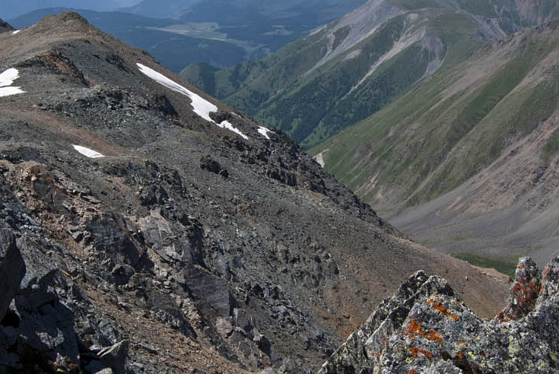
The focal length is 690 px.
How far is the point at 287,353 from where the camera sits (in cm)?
4271

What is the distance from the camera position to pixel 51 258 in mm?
32024

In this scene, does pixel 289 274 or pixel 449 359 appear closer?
pixel 449 359

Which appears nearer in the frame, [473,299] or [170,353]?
[170,353]

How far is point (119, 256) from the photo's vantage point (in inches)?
1520

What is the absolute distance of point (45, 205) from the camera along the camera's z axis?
3906 cm

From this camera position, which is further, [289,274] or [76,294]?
[289,274]

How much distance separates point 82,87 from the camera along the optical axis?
70.4m

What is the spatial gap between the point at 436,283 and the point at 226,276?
35878 mm

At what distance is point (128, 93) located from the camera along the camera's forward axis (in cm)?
7378

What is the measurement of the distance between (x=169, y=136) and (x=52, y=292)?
48501 mm

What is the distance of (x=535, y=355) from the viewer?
32.2ft

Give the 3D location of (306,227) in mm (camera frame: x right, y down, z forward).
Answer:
(2538, 3812, 64136)

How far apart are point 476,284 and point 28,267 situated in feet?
193

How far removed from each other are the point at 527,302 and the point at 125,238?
97.2 feet

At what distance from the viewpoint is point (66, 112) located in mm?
62527

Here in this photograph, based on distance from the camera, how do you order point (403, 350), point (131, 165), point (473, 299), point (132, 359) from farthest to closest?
1. point (473, 299)
2. point (131, 165)
3. point (132, 359)
4. point (403, 350)

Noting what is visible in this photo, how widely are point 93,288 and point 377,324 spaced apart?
22.2 m

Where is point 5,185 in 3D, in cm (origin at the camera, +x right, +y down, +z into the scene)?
(-1524, -9, 3842)

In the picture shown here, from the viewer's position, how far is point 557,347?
1021cm

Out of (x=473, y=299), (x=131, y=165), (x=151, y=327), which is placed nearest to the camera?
(x=151, y=327)

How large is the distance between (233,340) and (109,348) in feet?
61.8

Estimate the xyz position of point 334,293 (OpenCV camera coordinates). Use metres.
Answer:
(4.56, 8.87, 57.43)
